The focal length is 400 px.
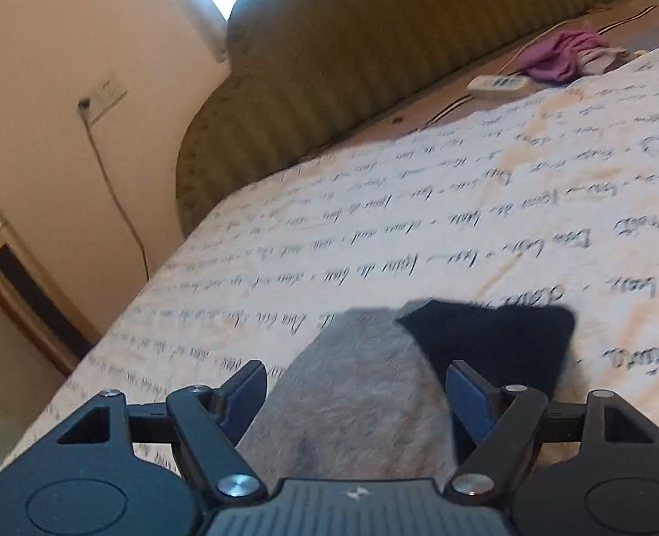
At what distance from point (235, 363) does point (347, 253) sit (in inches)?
6.95

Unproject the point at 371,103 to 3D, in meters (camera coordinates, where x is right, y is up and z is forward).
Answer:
(0.122, 0.494, 1.127)

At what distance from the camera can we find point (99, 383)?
1.833ft

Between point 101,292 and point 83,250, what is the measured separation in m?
0.141

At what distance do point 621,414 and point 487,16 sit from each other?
1.433 meters

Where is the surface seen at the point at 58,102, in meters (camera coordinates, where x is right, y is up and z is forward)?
(-0.829, 0.499, 0.926)

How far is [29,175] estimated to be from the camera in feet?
3.100

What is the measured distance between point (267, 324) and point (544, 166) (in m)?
0.350

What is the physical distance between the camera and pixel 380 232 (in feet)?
1.505

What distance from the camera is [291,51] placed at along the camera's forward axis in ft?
3.349

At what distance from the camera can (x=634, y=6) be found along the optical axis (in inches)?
37.86

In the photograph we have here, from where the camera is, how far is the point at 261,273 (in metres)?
0.550

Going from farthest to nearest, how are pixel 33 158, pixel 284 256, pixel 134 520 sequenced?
1. pixel 33 158
2. pixel 284 256
3. pixel 134 520

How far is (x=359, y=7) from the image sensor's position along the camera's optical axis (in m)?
1.005

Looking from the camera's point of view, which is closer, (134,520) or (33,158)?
(134,520)

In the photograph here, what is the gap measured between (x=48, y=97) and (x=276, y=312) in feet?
3.581

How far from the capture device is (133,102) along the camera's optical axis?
1.002 metres

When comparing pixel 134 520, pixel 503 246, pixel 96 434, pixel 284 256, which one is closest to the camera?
pixel 134 520

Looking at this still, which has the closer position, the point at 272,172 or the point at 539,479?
the point at 539,479

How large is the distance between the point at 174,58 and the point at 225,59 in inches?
6.14

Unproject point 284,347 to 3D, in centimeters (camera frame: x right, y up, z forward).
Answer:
(-4.4, -7.6, 38.1)

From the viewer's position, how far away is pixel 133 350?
0.586 m

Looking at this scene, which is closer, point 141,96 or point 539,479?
point 539,479
